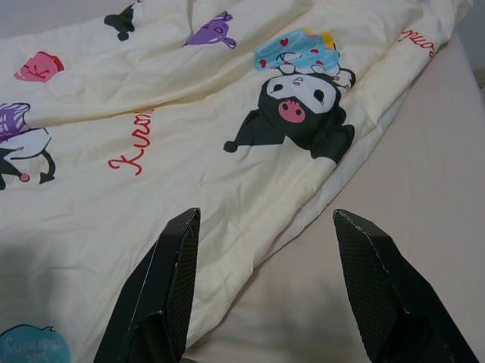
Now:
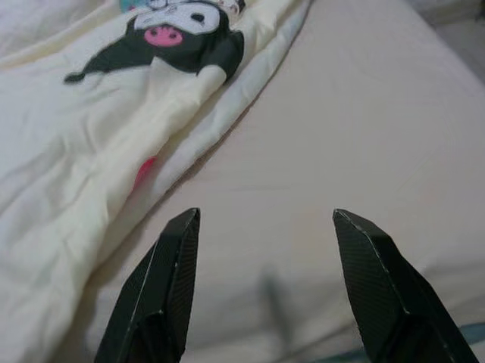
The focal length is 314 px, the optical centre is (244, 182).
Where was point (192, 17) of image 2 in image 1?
[315, 94]
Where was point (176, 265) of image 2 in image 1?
on the gripper
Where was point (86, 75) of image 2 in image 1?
[239, 146]
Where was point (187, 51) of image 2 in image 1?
[307, 129]
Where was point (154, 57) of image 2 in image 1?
[285, 137]
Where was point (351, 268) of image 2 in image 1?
on the gripper
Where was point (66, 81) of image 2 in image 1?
[223, 146]
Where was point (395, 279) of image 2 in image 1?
on the gripper
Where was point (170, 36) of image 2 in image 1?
[296, 112]
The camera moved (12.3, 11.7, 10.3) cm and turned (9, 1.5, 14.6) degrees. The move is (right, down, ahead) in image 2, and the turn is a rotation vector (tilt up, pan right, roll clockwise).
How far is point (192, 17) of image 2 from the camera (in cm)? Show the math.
Match in image 1: (315, 94)
Lens distortion: small
Corrected for the turn = (315, 94) rotated by (-9, -1.5, -14.6) degrees = (287, 132)
Shift in y = 132 - 17 = 115 px
Pixels from centre = 132 - 182 = -50 px
Depth = (focal length * move down - pixels from centre * move ahead) / shift = (314 * 11.7 - (-50) * 10.3) / 115 = (3673.8 - (-515)) / 115 = 4188.8 / 115 = 36.4 cm
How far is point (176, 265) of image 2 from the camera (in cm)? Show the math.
Match in image 1: it moves with the camera, so can't triangulate
Depth: about 7.9 cm
